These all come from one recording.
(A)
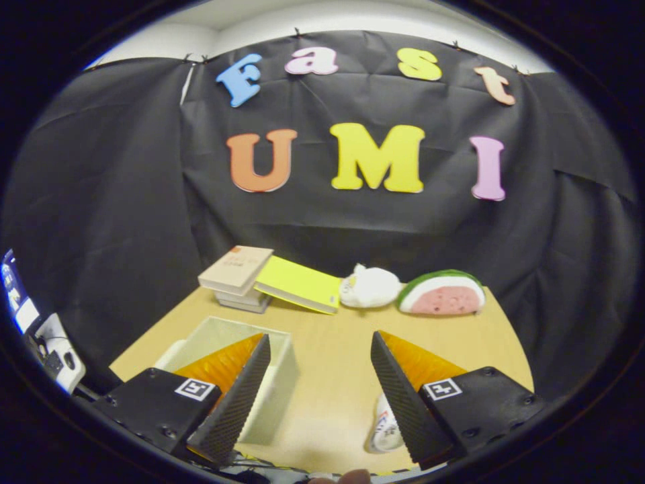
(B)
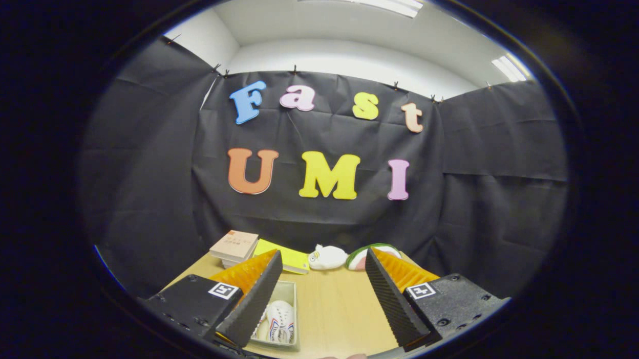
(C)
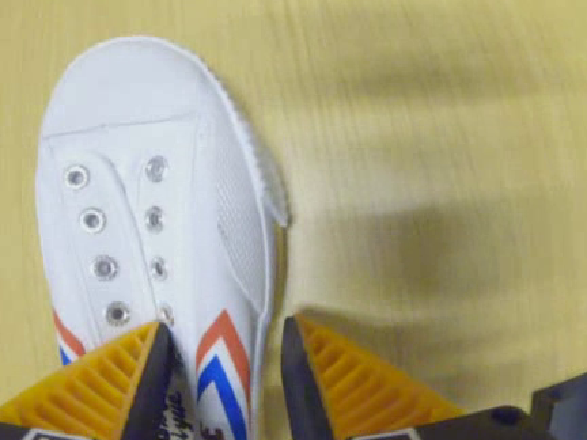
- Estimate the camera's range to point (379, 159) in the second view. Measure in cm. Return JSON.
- {"estimate_cm": 93.3}
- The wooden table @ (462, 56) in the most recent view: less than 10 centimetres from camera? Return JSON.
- {"estimate": false}
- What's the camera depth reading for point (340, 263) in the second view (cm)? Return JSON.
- {"estimate_cm": 66.6}
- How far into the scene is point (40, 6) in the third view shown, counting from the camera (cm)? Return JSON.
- {"estimate_cm": 19.1}
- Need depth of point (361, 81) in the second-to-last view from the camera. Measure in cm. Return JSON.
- {"estimate_cm": 88.5}
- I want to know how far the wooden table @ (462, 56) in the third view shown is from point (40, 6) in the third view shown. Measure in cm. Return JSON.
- {"estimate_cm": 22.8}
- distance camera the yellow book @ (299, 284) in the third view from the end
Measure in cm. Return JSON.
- {"estimate_cm": 62.5}
